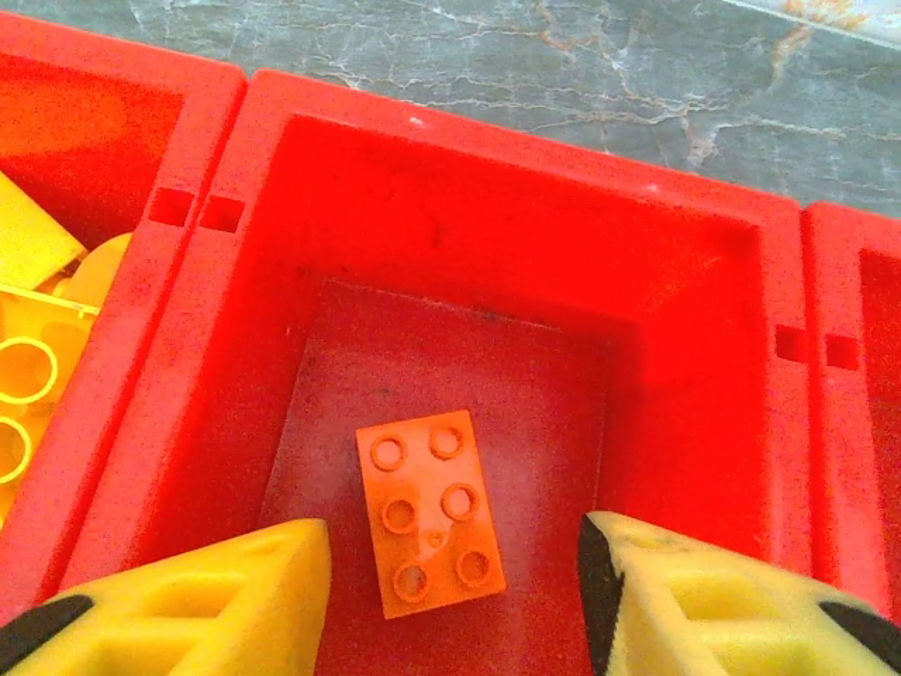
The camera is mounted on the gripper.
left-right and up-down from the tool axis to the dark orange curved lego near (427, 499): 6 millimeters left, 24 millimeters down
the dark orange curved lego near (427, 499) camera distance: 139 millimeters
